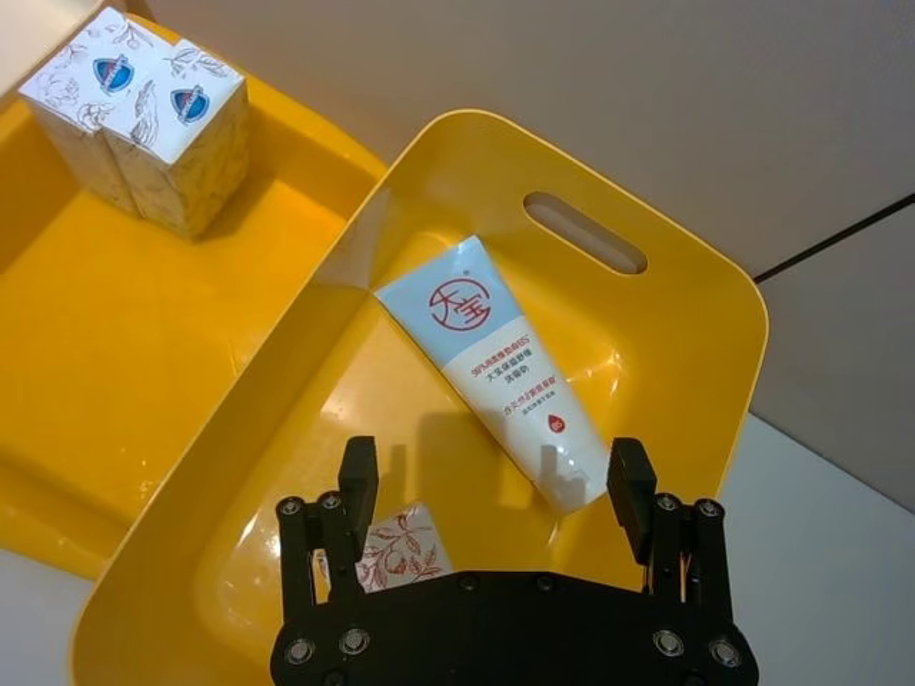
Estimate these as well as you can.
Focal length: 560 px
the tube physical width (centimeters): 6.0
the tube length (centimeters): 18.2
the printed carton camera range (centimeters): 32.6
camera depth of the deep yellow bin (centimeters): 30.1
